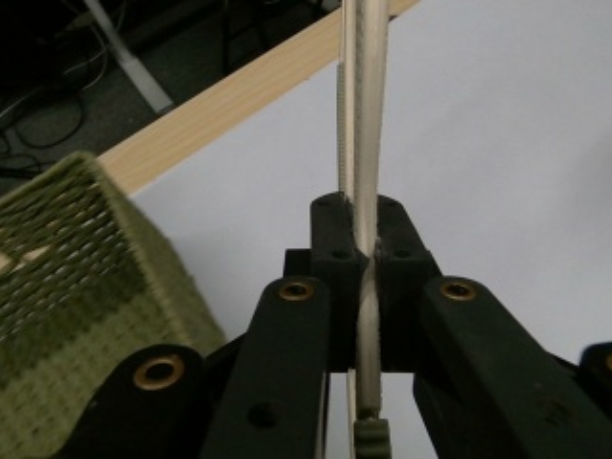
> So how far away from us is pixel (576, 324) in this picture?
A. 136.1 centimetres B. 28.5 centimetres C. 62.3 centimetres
B.
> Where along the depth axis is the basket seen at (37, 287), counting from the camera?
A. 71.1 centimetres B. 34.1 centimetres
B.
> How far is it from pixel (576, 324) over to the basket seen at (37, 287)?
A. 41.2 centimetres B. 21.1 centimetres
A.
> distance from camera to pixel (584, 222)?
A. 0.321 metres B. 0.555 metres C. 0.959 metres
A.
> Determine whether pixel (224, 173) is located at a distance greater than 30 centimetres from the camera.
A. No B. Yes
B.
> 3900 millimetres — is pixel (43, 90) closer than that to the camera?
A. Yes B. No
A.
